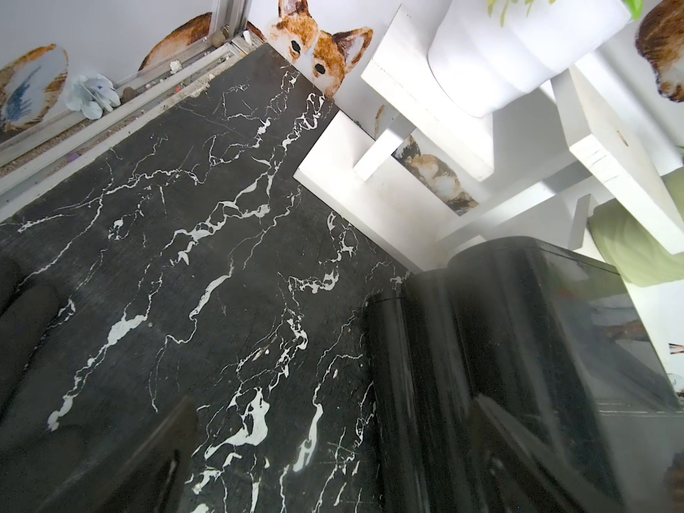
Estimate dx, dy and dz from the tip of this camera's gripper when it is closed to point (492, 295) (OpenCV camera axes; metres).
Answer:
(0.106, -0.024, 0.104)

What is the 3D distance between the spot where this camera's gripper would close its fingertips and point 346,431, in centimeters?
21.1

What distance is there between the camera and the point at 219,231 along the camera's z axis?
28.4 cm

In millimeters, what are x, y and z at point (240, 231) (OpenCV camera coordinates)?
(-106, -25, 296)

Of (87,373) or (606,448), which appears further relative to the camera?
(87,373)

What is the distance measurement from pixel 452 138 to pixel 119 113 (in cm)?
33.9

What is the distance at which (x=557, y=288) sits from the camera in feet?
0.653

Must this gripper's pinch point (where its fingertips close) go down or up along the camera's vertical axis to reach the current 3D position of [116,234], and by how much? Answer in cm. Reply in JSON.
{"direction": "up", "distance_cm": 6.6}

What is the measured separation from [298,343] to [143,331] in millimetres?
131

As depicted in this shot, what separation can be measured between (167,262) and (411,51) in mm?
298

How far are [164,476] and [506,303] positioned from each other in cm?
19.8

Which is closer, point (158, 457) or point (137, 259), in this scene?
point (158, 457)

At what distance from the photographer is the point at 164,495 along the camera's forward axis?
0.076 meters

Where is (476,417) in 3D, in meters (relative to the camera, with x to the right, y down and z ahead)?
(0.041, 0.045, 0.089)

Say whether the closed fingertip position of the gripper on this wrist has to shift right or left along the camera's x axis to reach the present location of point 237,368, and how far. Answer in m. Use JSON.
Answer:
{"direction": "left", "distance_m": 0.088}

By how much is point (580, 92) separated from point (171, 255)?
38.6cm

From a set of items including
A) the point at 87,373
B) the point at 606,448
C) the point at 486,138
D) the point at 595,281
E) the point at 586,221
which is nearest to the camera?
the point at 606,448

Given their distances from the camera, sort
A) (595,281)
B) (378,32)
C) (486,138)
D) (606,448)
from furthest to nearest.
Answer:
(378,32), (486,138), (595,281), (606,448)

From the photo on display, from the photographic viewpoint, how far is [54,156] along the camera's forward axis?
0.800 ft

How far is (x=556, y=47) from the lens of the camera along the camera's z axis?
22.2cm

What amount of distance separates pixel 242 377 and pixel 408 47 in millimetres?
328

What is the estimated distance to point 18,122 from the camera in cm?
25.1

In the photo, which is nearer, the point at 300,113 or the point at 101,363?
the point at 101,363

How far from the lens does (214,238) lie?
0.916ft

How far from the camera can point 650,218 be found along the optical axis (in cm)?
24.8

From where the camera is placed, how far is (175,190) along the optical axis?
27.7 cm

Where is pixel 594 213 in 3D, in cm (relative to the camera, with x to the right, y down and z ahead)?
(30.1, -4.9, 35.2)
